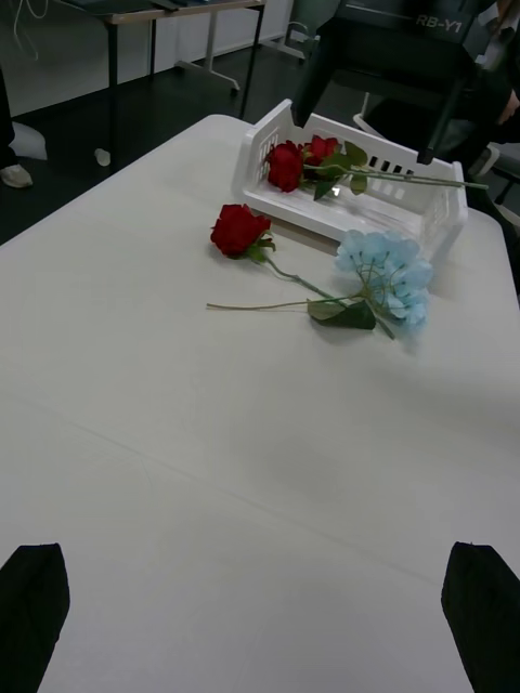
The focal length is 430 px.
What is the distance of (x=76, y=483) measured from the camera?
1.181 feet

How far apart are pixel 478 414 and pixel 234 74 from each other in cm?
403.9

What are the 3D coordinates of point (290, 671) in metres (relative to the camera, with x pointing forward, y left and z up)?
(0.302, -0.024, -0.235)

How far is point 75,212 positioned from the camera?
62.3 centimetres

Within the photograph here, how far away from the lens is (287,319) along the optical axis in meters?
0.566

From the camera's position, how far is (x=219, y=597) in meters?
0.326

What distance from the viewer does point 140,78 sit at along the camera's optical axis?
3.127 meters

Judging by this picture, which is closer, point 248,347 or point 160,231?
point 248,347

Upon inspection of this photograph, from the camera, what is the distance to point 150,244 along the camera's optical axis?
61.3 centimetres

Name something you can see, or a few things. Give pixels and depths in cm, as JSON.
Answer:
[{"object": "blue flower", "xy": [385, 276], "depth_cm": 61.4}]

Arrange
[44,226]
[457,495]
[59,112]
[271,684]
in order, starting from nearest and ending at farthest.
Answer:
1. [271,684]
2. [457,495]
3. [44,226]
4. [59,112]

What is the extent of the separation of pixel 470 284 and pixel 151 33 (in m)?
3.304

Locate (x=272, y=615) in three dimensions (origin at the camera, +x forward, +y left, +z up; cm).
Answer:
(32.5, -1.2, -20.8)

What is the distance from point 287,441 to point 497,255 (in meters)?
0.666

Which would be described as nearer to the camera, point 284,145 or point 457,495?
point 457,495

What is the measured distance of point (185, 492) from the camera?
0.376m

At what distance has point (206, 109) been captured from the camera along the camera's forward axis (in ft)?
9.938

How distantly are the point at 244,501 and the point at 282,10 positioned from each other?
561.6cm
